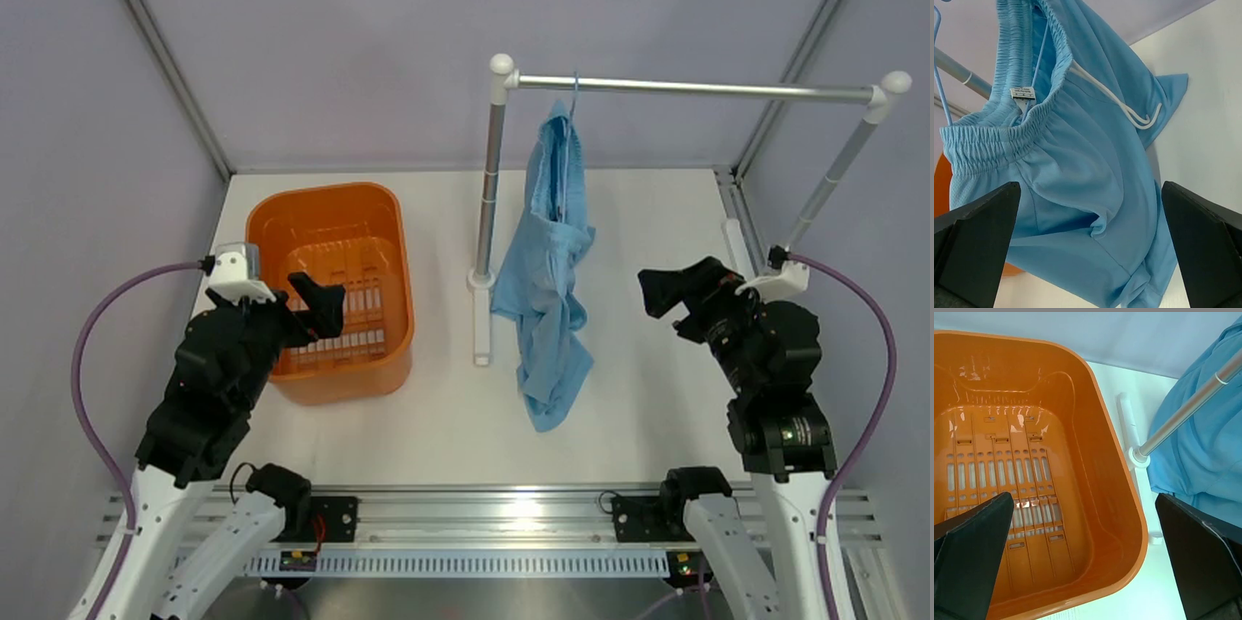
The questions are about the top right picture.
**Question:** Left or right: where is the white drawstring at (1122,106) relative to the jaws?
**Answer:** Right, judging by the image.

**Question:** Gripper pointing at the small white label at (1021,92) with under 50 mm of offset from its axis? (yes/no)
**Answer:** no

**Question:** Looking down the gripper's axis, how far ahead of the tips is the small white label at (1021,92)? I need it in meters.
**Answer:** 0.161 m more.

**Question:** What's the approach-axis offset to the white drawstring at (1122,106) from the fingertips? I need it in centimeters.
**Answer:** Roughly 25.3 cm.

